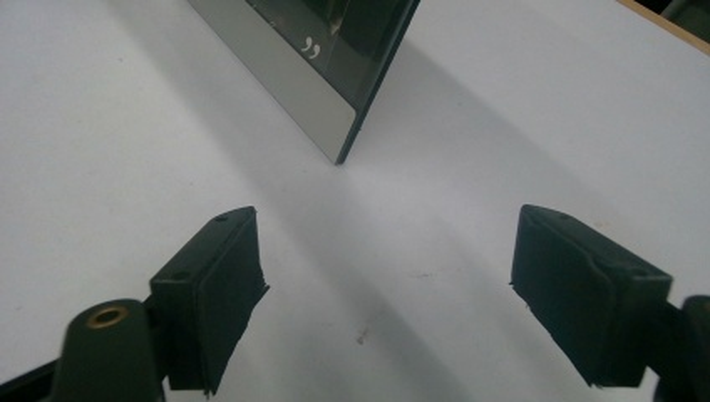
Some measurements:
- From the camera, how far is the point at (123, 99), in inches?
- 6.3 inches
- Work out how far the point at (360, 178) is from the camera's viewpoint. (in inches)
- 6.4 inches
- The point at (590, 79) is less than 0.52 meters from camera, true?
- yes
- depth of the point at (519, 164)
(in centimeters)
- 18.7 centimeters
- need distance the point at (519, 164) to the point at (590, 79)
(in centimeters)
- 11.5 centimeters
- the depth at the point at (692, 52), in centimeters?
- 30.0 centimeters
